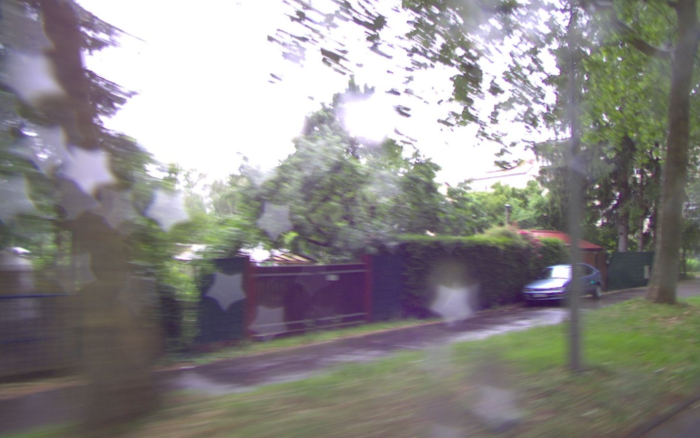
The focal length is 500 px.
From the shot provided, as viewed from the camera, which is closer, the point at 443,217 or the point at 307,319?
the point at 307,319

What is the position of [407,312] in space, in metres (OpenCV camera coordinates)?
(1.80, 2.84, 15.69)

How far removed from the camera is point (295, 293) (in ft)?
41.3

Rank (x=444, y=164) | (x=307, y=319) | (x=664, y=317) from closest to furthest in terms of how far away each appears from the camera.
(x=664, y=317) → (x=307, y=319) → (x=444, y=164)

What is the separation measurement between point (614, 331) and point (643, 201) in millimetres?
25243

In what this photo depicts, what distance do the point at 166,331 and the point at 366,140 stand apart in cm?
3197

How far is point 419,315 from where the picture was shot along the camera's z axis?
1533 cm

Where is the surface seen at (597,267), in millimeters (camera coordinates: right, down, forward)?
(9603, 1821, 19546)

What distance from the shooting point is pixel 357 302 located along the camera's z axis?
1401cm

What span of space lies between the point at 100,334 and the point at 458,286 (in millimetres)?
10815

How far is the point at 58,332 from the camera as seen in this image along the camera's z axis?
8875 millimetres

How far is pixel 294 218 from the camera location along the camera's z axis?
1624 centimetres

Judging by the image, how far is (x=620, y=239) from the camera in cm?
3064

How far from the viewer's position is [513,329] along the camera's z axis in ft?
34.4

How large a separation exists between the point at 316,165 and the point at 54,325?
9.02 m

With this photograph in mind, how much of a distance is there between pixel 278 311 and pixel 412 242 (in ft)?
16.3

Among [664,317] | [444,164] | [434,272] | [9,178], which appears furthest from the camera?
[444,164]

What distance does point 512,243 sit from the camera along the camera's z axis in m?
18.6

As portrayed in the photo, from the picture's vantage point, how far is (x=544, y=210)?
33113 mm

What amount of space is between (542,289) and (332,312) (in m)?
8.51

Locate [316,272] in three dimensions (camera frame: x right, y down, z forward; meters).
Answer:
(-0.87, 1.34, 13.02)

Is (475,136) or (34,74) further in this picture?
(475,136)

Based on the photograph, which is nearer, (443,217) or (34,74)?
(34,74)
